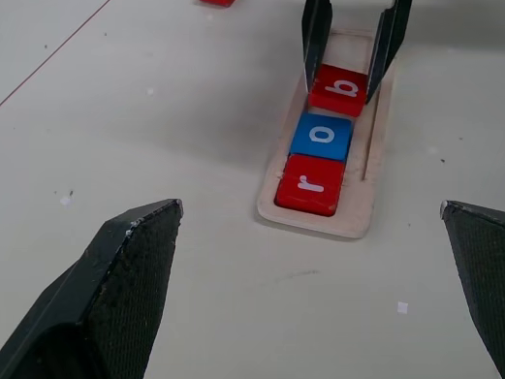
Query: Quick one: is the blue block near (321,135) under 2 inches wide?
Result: Yep.
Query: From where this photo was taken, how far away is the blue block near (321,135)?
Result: About 8.3 inches.
